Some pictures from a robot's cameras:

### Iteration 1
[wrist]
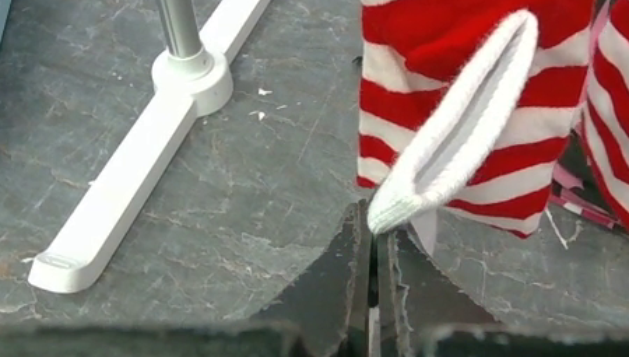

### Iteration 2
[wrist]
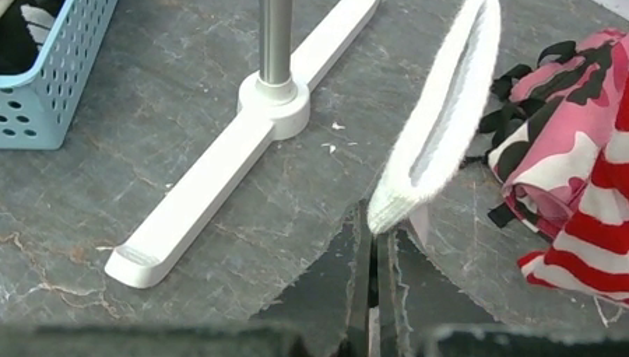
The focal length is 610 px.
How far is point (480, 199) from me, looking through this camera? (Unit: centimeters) 46.0 cm
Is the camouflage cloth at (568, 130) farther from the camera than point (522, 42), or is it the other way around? Point (522, 42)
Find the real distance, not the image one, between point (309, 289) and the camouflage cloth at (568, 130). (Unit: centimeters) 39.7 cm
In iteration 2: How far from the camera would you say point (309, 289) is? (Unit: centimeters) 9.3 cm
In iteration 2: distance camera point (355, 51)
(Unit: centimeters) 56.6 cm
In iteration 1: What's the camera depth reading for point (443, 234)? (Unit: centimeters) 39.8 cm
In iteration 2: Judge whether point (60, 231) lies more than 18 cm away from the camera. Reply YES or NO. YES
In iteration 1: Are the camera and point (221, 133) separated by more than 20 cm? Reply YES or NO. YES
